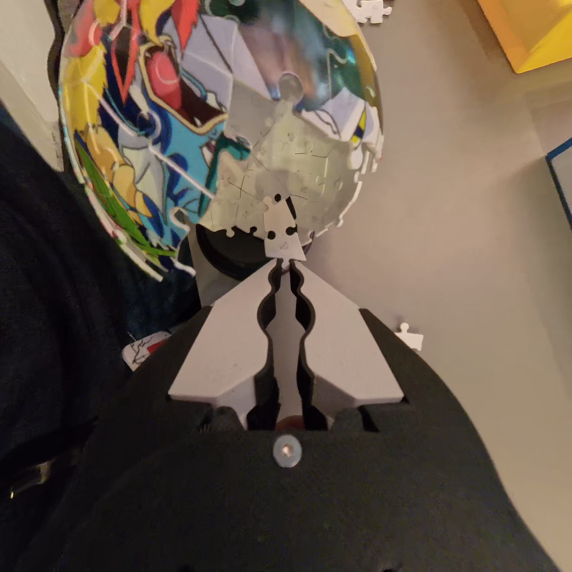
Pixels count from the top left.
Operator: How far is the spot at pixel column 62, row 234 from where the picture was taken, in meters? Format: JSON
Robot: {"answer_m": 0.166}
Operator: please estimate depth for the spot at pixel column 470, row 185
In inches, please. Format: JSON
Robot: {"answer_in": 7.3}
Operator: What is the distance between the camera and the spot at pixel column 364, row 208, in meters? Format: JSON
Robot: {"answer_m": 0.186}
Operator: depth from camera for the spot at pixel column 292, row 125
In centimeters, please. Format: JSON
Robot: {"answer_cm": 6.2}
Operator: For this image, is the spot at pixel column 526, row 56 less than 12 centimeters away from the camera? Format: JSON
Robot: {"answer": false}
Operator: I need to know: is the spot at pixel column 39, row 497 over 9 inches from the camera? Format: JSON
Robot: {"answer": false}
